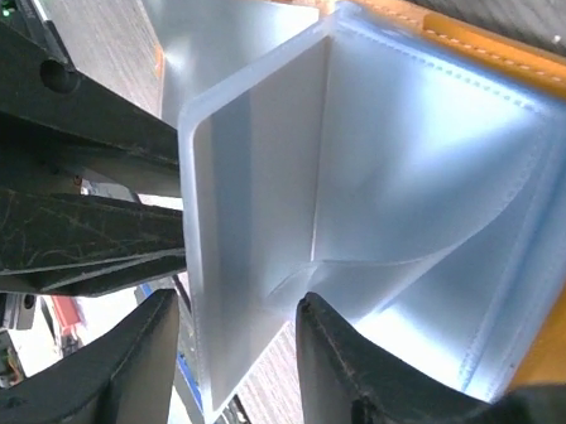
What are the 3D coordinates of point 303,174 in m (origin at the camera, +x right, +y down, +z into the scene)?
(0.005, -0.009, 0.133)

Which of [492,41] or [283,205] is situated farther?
[283,205]

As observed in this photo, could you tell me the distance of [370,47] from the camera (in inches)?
4.73

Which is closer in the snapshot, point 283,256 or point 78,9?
point 283,256

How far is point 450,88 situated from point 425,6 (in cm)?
2.1

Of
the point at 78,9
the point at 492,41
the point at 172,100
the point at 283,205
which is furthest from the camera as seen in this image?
the point at 78,9

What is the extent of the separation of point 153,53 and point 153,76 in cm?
1.2

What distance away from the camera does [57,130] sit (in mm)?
122

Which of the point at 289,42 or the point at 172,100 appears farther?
the point at 172,100

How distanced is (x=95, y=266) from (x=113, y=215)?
21 millimetres

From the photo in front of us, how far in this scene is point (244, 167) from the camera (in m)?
0.108

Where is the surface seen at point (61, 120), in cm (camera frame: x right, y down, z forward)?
(-5.1, -2.1, 12.3)

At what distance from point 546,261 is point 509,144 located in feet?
0.074

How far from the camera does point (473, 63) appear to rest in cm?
10.8

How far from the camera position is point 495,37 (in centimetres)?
10.5

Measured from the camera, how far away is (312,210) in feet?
0.473

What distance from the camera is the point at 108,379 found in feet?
0.266

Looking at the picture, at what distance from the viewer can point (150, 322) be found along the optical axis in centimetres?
11.1

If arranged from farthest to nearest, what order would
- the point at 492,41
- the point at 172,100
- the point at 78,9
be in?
1. the point at 78,9
2. the point at 172,100
3. the point at 492,41

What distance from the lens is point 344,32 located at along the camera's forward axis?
0.123 m

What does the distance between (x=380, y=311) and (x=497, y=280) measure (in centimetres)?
3.6

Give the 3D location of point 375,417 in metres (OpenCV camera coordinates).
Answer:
(0.011, 0.023, 0.062)
